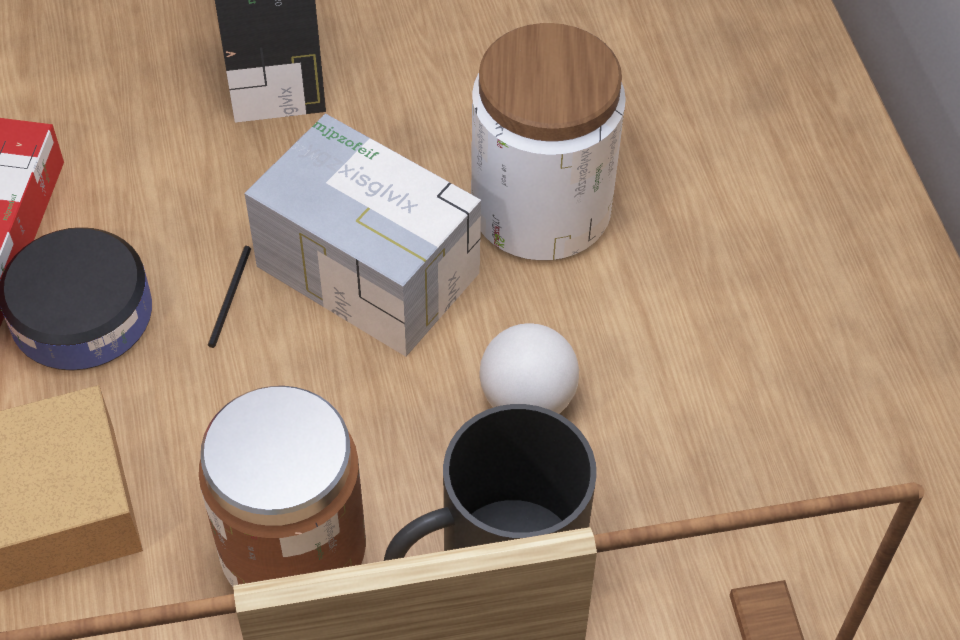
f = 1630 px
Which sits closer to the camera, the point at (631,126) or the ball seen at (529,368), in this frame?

ball seen at (529,368)

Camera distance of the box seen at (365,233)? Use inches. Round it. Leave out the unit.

37

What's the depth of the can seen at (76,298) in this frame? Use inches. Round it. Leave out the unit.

37

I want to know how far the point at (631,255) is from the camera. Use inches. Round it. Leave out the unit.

40

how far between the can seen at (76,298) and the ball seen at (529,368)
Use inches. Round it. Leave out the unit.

11

